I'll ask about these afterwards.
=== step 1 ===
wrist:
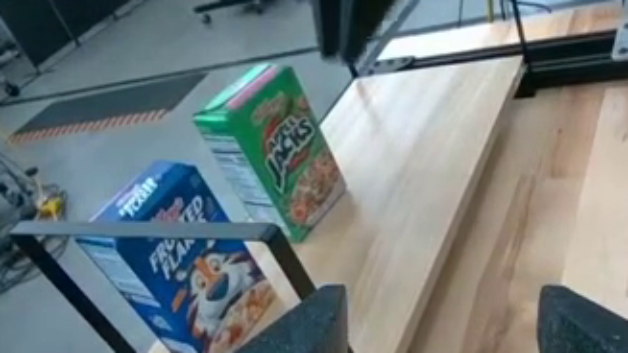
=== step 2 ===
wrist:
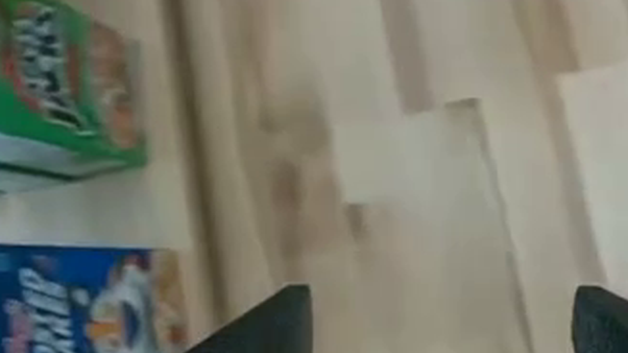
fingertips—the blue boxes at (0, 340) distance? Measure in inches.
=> 7.2
